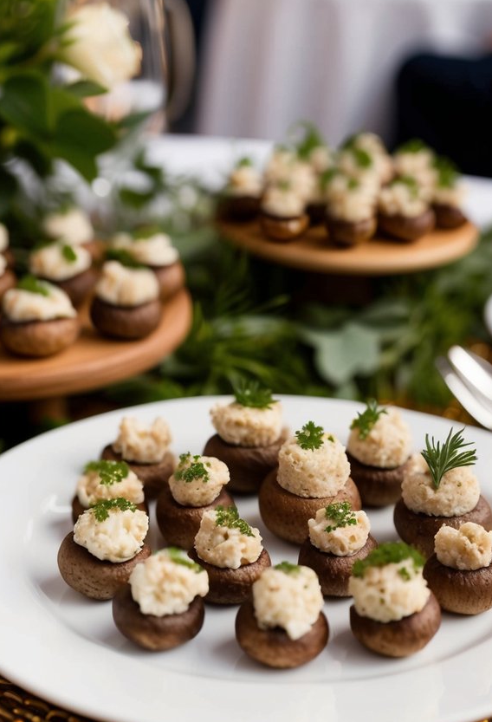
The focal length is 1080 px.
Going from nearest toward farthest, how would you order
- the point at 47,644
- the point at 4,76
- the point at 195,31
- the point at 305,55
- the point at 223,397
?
the point at 47,644 < the point at 223,397 < the point at 4,76 < the point at 305,55 < the point at 195,31

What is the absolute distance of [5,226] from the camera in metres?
1.16

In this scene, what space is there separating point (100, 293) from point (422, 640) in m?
0.45

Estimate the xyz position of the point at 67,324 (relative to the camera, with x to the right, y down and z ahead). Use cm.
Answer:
(-14, -3, 86)

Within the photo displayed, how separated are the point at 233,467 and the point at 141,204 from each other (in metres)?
0.60

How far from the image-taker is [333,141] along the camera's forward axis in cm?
322

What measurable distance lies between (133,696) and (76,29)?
0.73 metres

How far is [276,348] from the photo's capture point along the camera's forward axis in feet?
3.48

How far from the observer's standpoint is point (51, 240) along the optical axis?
1.03m

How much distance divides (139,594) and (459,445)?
0.23 m

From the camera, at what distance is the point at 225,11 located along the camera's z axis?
3.57m

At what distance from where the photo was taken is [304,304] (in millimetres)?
1146

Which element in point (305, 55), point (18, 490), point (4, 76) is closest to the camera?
point (18, 490)

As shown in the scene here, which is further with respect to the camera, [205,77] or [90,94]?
[205,77]

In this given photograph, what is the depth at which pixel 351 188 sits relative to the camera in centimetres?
108

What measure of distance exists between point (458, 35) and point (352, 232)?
101 inches

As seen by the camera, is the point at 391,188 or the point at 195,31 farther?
the point at 195,31

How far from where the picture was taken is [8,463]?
74 centimetres

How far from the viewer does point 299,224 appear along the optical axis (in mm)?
1099

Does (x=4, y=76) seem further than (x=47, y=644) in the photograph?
Yes

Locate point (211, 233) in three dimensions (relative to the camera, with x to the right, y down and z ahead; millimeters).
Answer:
(-39, -144, 1217)

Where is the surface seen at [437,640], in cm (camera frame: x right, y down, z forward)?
(10, 15, 59)

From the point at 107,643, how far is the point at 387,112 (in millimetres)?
3004
